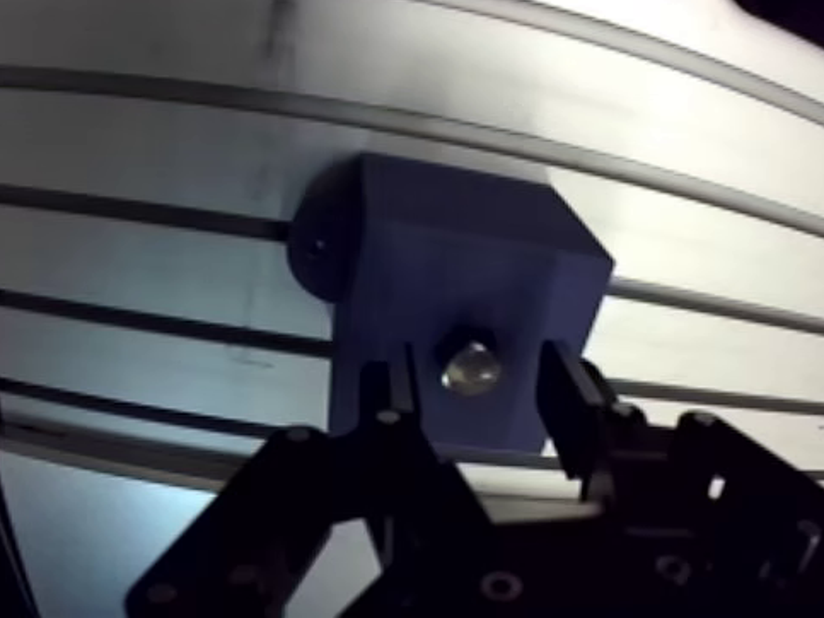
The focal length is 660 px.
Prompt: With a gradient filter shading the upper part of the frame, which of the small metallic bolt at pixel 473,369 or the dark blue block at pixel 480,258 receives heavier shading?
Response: the dark blue block

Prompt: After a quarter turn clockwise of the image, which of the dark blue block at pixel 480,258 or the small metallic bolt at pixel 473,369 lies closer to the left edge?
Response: the small metallic bolt

